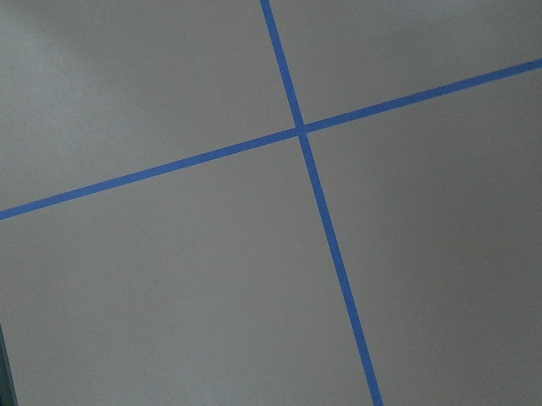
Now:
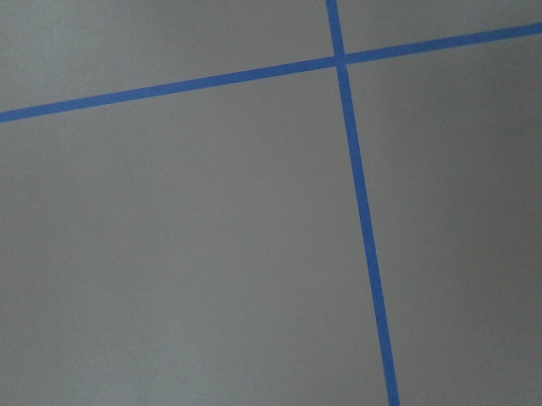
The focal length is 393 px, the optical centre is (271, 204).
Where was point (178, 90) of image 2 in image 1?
[170, 169]
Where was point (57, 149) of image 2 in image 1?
[74, 229]
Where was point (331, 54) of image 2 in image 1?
[293, 126]
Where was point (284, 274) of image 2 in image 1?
[275, 314]
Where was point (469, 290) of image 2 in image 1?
[433, 310]
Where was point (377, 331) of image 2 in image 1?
[360, 355]
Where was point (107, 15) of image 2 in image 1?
[106, 115]
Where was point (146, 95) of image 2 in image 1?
[145, 176]
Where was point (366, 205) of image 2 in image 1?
[337, 247]
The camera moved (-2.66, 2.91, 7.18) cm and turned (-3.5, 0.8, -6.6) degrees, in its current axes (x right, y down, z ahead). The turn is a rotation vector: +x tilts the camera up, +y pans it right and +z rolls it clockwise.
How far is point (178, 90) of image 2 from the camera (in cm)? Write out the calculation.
Match in image 1: (170, 169)
Lens distortion: small
Without the rotation = (170, 169) rotated by (3.5, -0.8, 6.6) degrees = (169, 133)
Parallax in y = 133 - 90 = 43 px
Pixels from centre = 133 - 204 = -71 px
Depth = (focal length * move down - pixels from centre * move ahead) / parallax = (393 * 2.91 - (-71) * 7.18) / 43 = (1143.63 - (-509.78)) / 43 = 1653.41 / 43 = 38.5 cm
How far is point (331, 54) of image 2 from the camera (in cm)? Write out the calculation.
Match in image 1: (293, 126)
Lens distortion: small
Without the rotation = (293, 126) rotated by (3.5, -0.8, 6.6) degrees = (298, 104)
Parallax in y = 104 - 54 = 50 px
Pixels from centre = 104 - 204 = -100 px
Depth = (focal length * move down - pixels from centre * move ahead) / parallax = (393 * 2.91 - (-100) * 7.18) / 50 = (1143.63 - (-718)) / 50 = 1861.63 / 50 = 37.2 cm
